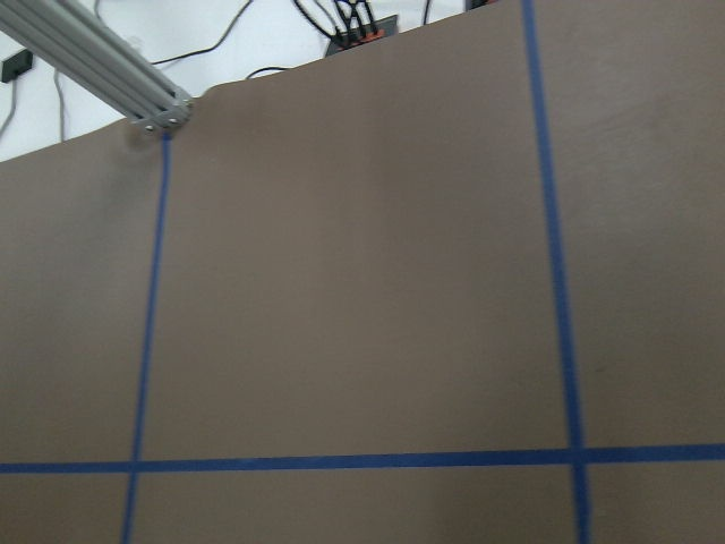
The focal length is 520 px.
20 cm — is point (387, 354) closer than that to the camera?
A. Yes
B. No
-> B
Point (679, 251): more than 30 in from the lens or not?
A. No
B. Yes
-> A
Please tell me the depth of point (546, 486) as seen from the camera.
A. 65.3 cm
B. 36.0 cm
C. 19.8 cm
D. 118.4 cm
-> B
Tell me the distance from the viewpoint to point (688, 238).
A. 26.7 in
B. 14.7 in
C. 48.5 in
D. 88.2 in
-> B
